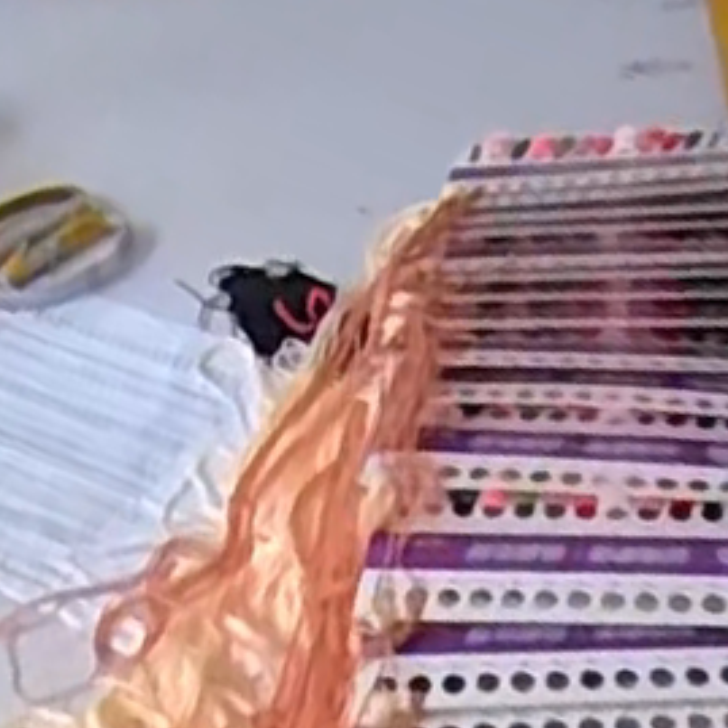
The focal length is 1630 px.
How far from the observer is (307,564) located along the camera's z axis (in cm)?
78.9

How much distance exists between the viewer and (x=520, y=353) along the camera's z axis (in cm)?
78.9

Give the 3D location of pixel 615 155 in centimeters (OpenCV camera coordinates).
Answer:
(15.9, -13.1, 103.0)

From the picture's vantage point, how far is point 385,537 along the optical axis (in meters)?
0.71

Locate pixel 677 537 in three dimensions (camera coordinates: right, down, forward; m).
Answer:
(0.134, 0.074, 0.695)

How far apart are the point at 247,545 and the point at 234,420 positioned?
109mm

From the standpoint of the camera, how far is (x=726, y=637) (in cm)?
64.5

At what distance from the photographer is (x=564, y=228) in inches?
36.83

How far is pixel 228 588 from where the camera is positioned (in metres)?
0.80

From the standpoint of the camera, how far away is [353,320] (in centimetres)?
93.3

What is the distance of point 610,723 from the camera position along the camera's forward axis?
24.32 inches

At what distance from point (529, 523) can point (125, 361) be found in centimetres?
32.2

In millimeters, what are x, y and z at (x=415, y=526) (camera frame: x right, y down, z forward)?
(23, 71, 717)

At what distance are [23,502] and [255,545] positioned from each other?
5.64 inches

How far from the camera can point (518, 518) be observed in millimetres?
719
